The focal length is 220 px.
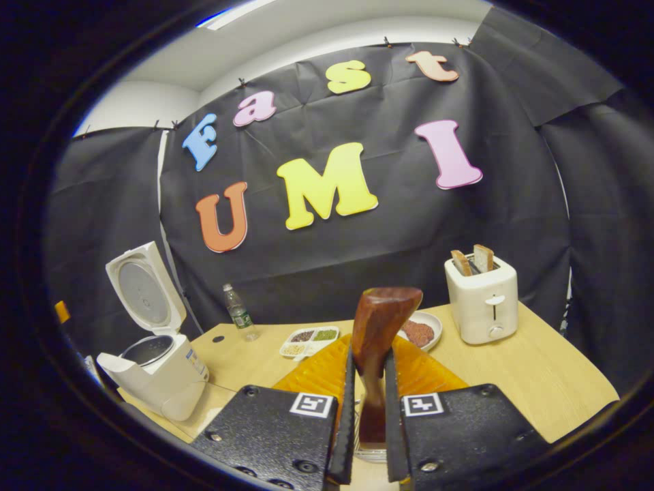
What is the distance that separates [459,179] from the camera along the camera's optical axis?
1.938 ft

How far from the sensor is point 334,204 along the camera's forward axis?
0.765m

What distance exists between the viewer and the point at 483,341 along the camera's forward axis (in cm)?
30.0

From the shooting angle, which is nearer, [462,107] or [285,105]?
[462,107]

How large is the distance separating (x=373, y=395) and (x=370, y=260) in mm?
631

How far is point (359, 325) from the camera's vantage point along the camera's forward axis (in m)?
0.100

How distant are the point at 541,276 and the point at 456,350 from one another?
591 millimetres

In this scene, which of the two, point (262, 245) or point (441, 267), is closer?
point (441, 267)

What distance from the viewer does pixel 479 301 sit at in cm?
29.7

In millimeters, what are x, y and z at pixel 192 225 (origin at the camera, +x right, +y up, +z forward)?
(-657, 109, 901)

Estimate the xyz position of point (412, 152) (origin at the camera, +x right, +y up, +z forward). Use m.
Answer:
(0.278, 0.368, 0.646)

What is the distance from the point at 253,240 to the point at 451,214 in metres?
0.736

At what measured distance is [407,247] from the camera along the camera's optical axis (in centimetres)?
67.6

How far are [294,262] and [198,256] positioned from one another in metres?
0.499

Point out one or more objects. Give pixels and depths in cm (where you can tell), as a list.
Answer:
- open rice cooker [156, 369]
- toaster [481, 299]: 29.5 cm
- small bottle [238, 318]: 63.2 cm

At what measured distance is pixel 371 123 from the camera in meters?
0.701

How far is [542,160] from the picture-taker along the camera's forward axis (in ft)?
1.463

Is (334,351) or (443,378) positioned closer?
(443,378)
